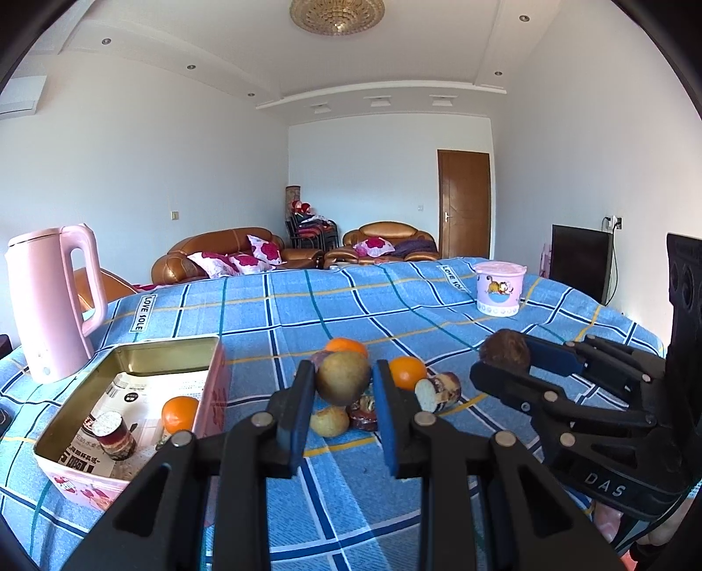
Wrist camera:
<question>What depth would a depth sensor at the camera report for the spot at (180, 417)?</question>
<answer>Approx. 0.168 meters.</answer>
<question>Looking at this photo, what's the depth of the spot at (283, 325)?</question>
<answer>Approx. 0.388 meters.</answer>
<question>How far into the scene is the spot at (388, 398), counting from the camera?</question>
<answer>Approx. 0.089 meters.</answer>
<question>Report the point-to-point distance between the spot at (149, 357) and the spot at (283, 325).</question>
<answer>Approx. 0.198 meters.</answer>
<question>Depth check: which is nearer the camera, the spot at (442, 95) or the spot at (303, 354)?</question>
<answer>The spot at (303, 354).</answer>
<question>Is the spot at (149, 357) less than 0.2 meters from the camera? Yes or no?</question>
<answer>No.</answer>
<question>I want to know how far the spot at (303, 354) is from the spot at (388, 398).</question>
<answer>Approx. 0.242 meters.</answer>
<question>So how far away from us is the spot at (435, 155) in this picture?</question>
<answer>Approx. 3.694 meters.</answer>
